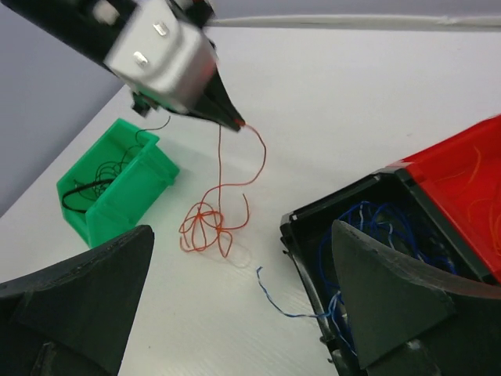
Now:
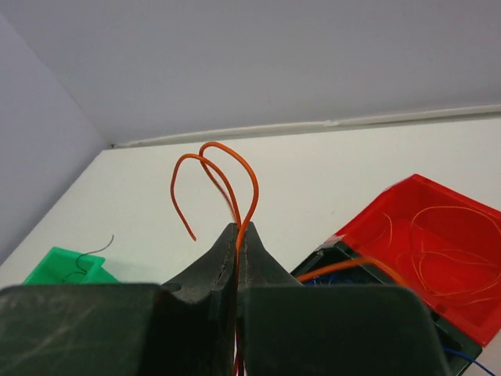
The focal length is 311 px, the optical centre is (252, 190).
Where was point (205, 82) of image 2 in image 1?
out of view
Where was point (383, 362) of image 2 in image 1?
on the gripper
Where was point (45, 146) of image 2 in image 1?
hidden
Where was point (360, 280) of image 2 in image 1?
[413, 218]
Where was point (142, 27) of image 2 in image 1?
out of view
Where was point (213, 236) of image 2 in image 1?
[267, 136]
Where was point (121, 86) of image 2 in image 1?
out of view
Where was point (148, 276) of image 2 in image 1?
[198, 163]
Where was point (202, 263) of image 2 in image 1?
on the gripper
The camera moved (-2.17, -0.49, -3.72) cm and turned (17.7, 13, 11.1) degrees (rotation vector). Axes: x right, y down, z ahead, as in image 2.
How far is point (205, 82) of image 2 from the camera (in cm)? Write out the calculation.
In image 1: out of view, so can't triangulate
Depth by eye: about 65.8 cm
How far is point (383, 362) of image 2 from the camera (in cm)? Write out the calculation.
In image 1: it moves with the camera, so can't triangulate
Depth by eye: about 2.9 cm
